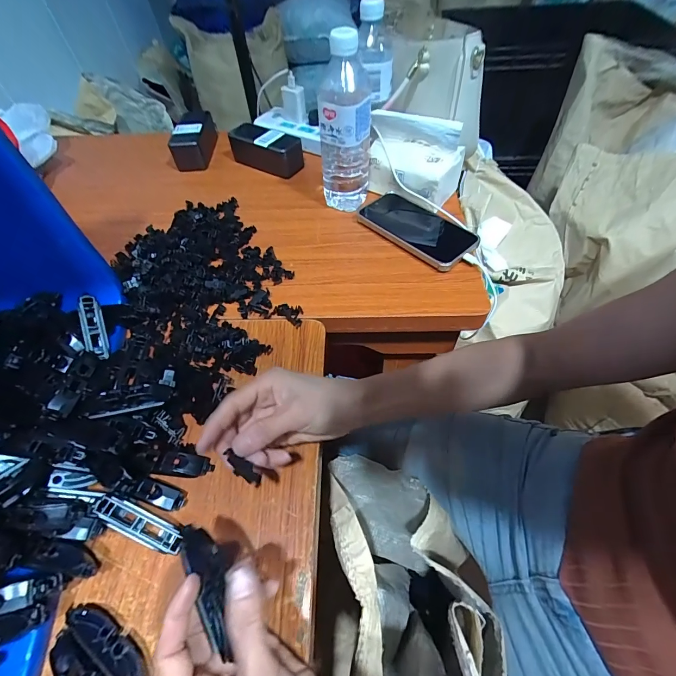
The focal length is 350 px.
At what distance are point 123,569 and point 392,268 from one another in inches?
16.36

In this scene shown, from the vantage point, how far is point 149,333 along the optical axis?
404 mm

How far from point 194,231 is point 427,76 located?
0.412 metres

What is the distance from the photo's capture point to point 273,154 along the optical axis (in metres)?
0.581

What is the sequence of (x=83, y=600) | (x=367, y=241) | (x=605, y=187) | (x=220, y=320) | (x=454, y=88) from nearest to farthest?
1. (x=83, y=600)
2. (x=220, y=320)
3. (x=367, y=241)
4. (x=454, y=88)
5. (x=605, y=187)

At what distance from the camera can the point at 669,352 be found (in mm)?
269

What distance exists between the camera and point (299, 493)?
0.309m

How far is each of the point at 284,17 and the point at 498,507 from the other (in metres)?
1.669

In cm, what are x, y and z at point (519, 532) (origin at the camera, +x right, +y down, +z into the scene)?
(19.0, 20.4, 36.8)

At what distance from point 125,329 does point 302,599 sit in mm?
339

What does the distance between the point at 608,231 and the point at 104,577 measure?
3.278ft

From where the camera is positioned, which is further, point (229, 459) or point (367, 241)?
point (367, 241)

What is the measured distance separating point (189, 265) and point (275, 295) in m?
0.115

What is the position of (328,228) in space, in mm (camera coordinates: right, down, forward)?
(-14, -164, 524)

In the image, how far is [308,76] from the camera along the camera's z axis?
1469 mm

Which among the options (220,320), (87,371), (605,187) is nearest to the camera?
(87,371)

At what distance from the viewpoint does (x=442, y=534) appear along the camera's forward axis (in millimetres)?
408

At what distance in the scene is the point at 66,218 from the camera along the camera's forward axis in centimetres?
34.1

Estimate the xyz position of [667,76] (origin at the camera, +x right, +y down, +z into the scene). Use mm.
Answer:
(846, -672, 901)

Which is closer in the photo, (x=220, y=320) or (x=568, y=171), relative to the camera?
(x=220, y=320)

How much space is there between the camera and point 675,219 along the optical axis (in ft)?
2.346

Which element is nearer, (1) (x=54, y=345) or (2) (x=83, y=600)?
(2) (x=83, y=600)

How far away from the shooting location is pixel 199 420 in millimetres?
346
